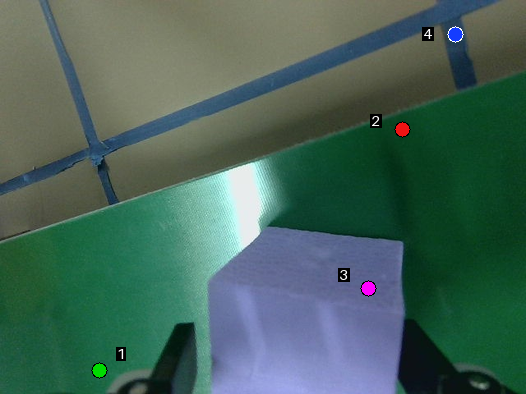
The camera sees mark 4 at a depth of 19.6 cm.
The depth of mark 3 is 12.7 cm.
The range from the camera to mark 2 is 15.0 cm.
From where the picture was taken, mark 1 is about 22.8 cm away.
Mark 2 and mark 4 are 8.6 cm apart.
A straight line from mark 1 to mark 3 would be 18.4 cm long.
